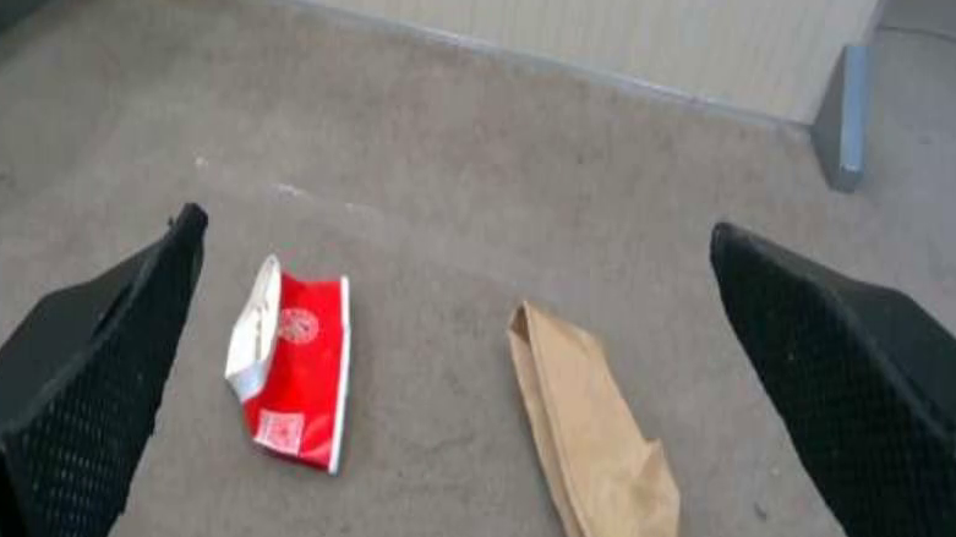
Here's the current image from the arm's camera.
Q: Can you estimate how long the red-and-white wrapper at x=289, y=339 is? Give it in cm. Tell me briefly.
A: Somewhere around 14.7 centimetres.
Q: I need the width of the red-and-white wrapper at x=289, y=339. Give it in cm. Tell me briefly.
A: 10.4 centimetres wide.
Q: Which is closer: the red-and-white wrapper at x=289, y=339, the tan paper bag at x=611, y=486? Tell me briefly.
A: The tan paper bag is the nearer one.
